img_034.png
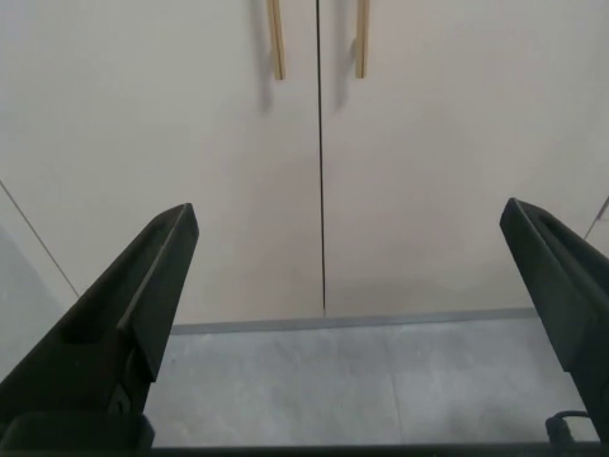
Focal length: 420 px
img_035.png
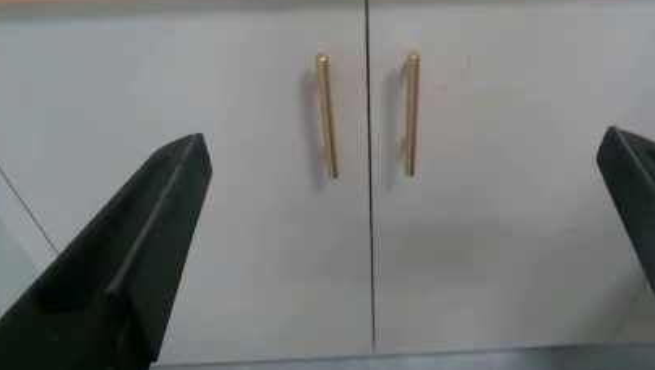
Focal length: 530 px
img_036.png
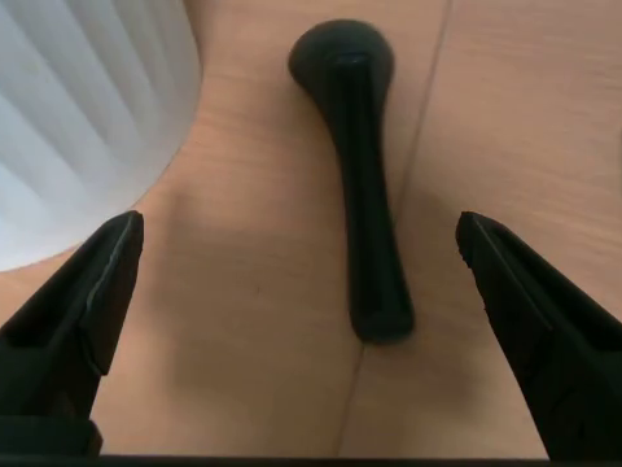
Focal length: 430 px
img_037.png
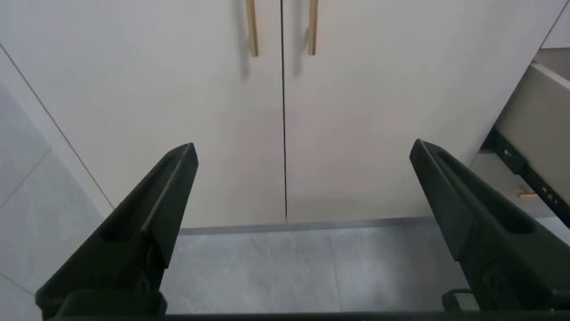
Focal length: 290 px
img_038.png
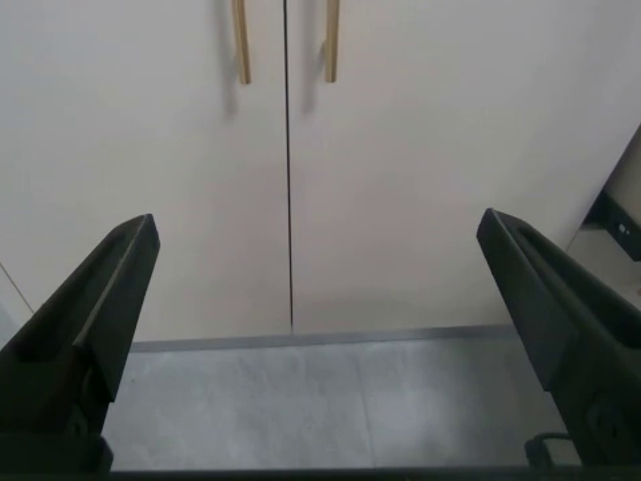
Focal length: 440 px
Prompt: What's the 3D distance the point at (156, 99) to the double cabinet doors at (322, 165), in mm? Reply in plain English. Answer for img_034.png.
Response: Around 197 mm.

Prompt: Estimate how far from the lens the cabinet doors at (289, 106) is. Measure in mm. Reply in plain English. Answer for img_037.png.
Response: Looks like 490 mm.

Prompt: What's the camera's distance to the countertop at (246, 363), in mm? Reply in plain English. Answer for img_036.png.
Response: Close to 159 mm.

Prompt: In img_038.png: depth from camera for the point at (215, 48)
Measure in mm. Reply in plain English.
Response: I'd say 396 mm.

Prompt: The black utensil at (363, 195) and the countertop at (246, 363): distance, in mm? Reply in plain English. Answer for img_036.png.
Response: roughly 81 mm

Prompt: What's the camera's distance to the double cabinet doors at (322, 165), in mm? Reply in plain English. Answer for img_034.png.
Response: 505 mm.

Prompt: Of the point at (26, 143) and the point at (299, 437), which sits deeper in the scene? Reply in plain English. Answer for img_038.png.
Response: The point at (299, 437) is further away.

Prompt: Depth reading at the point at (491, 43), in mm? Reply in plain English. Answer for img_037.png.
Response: About 437 mm from the camera.

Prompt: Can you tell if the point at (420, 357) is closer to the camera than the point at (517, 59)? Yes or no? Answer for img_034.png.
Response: No

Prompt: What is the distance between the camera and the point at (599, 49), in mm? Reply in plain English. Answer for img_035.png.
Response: The camera is 457 mm from the point at (599, 49).

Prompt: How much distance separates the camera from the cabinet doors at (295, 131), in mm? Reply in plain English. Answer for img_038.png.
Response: 467 mm from the camera.

